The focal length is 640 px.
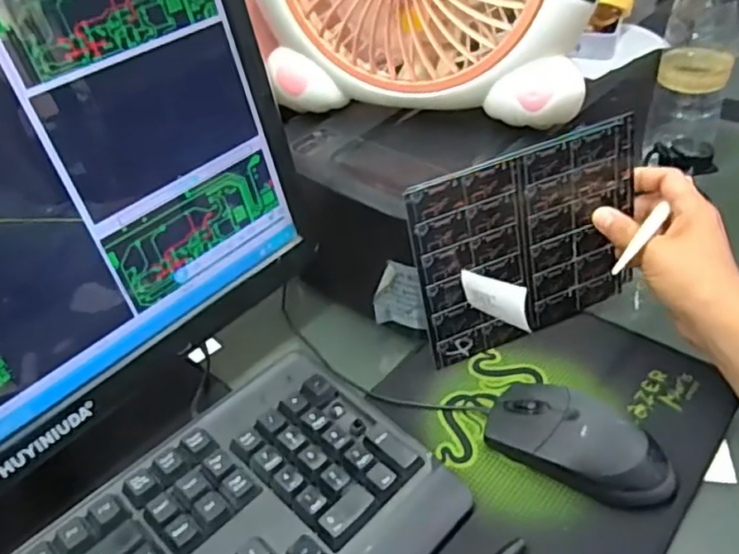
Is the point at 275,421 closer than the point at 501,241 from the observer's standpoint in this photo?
Yes

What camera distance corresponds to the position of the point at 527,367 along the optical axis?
467 millimetres

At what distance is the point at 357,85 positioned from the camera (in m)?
0.498

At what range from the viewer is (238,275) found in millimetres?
439

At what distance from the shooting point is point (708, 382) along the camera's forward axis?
438 mm

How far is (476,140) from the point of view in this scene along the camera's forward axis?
49.3 cm

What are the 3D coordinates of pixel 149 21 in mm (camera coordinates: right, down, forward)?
(-119, -139, 350)

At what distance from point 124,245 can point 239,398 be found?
0.407 feet

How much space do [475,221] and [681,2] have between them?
12.64 inches

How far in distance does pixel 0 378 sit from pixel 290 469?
0.163m

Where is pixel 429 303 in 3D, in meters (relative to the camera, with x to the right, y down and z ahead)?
(0.042, 0.019, 0.447)

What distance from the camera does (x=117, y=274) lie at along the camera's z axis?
0.374 m

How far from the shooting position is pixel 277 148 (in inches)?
17.13

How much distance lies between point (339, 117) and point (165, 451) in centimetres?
29.2

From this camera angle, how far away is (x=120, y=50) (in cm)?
34.5

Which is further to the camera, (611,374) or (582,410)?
(611,374)

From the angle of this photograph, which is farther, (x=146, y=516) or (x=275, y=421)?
(x=275, y=421)

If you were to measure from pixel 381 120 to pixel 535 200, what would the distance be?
15.0 cm

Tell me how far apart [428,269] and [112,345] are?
0.204 meters

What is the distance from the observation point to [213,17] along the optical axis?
37.8 centimetres

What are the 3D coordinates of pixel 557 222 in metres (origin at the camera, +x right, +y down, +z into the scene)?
(0.136, -0.039, 0.459)

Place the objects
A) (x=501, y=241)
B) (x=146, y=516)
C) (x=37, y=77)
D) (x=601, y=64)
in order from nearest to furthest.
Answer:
(x=37, y=77)
(x=146, y=516)
(x=501, y=241)
(x=601, y=64)

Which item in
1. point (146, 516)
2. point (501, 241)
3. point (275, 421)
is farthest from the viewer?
point (501, 241)
